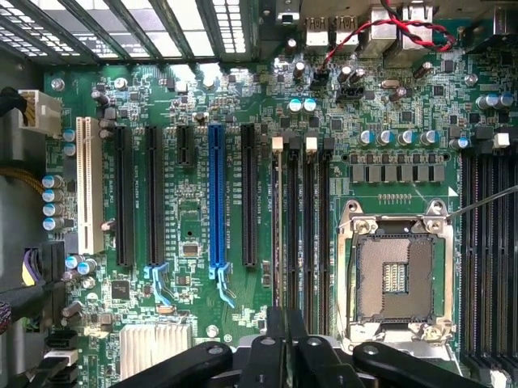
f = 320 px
Putting the ribbed aluminium heatsink into the spot the square CPU socket currently occupies means moving it which way in the image, left or right? Answer: right
If you pan a magnifier downward starting at the photo's top edge, which of the square CPU socket or the ribbed aluminium heatsink does it pass over first? Answer: the square CPU socket
Of the ribbed aluminium heatsink or the square CPU socket, which one would someone be wrong to call the one on the right in this photo? Answer: the ribbed aluminium heatsink
Ranking the objects by how close they appear to the image's bottom edge, closest first, does the square CPU socket rank above the ribbed aluminium heatsink? Answer: no
